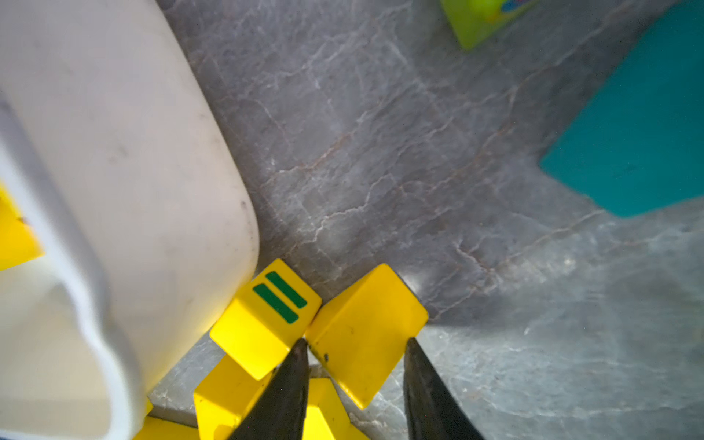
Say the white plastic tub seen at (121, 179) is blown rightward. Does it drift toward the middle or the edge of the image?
the middle

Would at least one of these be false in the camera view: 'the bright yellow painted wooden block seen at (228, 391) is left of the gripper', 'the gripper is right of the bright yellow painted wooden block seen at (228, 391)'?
no

